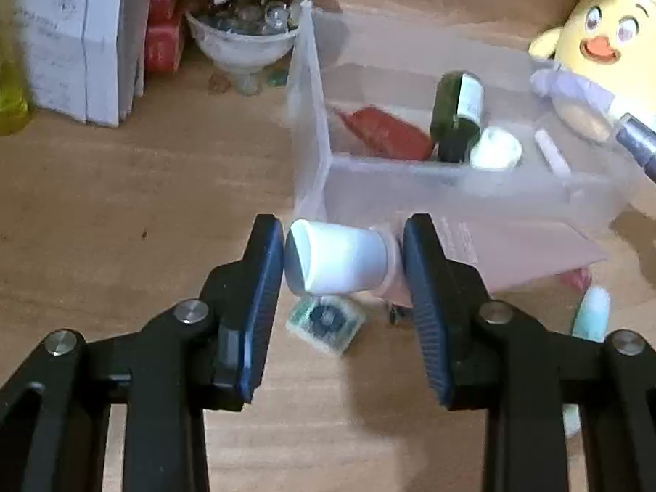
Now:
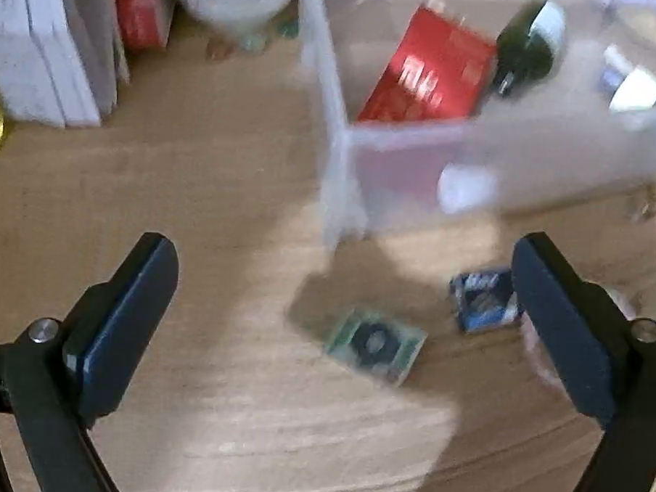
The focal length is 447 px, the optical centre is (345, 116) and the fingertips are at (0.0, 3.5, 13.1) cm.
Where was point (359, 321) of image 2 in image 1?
[315, 301]
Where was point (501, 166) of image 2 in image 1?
[437, 201]
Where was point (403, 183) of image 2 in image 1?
[363, 202]
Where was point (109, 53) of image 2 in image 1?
[133, 69]
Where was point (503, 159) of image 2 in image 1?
[442, 196]
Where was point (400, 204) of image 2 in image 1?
[358, 218]
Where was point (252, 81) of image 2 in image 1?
[245, 114]
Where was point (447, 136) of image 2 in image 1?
[403, 170]
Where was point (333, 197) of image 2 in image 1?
[307, 207]
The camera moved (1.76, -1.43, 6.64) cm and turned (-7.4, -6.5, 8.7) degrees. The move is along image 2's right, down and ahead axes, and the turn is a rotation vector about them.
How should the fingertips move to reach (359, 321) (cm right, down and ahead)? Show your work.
In image 1: (315, 301)
Lens distortion: significant, but it mostly cancels in the depth
Corrected for the turn = (315, 301) rotated by (7.4, 6.5, -8.7) degrees = (389, 235)
Disparity in y = 235 − 321 = -86 px
Pixels from centre = 235 − 116 = 119 px
Depth = (focal length × move down − pixels from centre × move ahead) / disparity = (447 × (-1.43) − 119 × 6.64) / (-86) = (-639.21 − 790.16) / (-86) = -1429.37 / (-86) = 16.6 cm
Right of the camera ≈ 0.6 cm
Down from the camera ≈ 8.2 cm
Offset = (right, down, depth) − fingertips = (0.6, 8.2, 16.6) − (0.0, 3.5, 13.1) = (0.6, 4.7, 3.5) cm
Between the fingers? no
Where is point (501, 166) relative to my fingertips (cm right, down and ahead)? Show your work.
In image 1: (437, 201)
Lens distortion: small
Corrected for the turn = (437, 201) rotated by (7.4, 6.5, -8.7) degrees = (497, 125)
Disparity in y = 125 − 166 = -41 px
Pixels from centre = 125 − 116 = 9 px
Depth = (focal length × move down − pixels from centre × move ahead) / disparity = (447 × (-1.43) − 9 × 6.64) / (-41) = (-639.21 − 59.76) / (-41) = -698.97 / (-41) = 17.0 cm
Right of the camera ≈ 6.2 cm
Down from the camera ≈ 2.0 cm
Offset = (right, down, depth) − fingertips = (6.2, 2.0, 17.0) − (0.0, 3.5, 13.1) = (6.2, -1.5, 3.9) cm
Between the fingers? no
